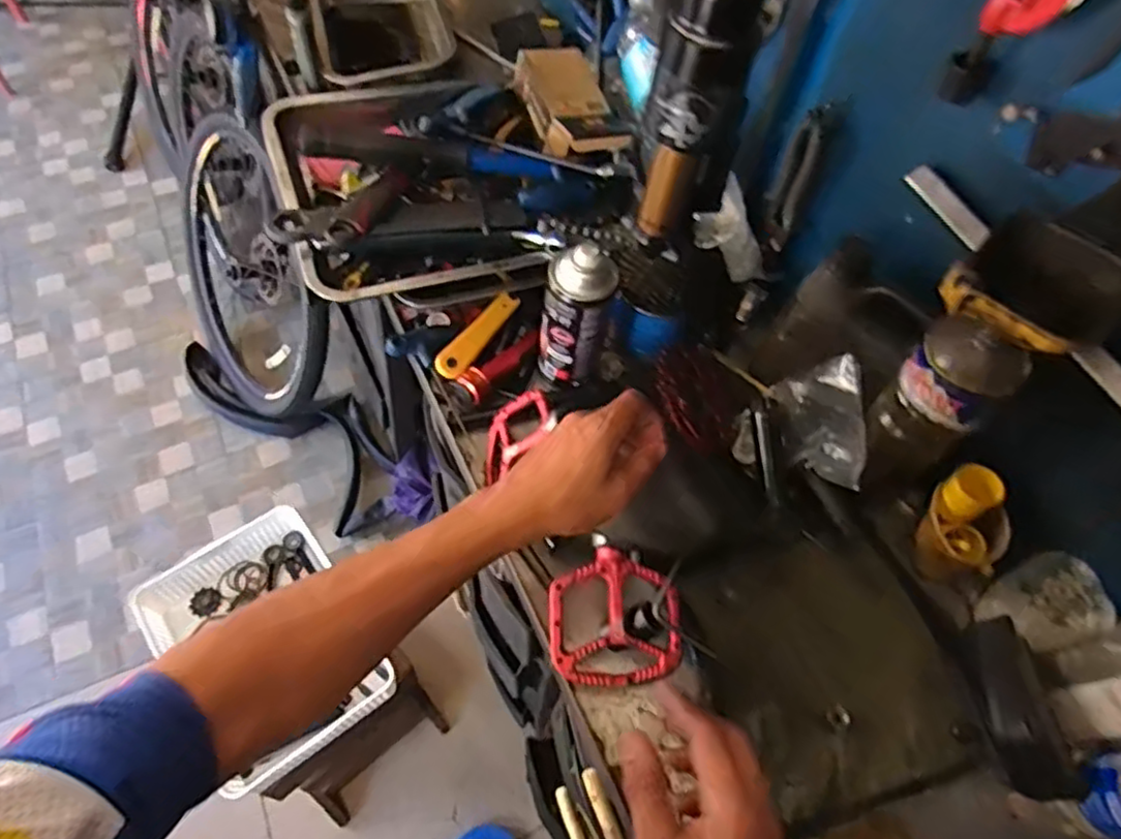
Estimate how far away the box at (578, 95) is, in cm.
80.4
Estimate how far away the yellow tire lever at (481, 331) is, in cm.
74.4
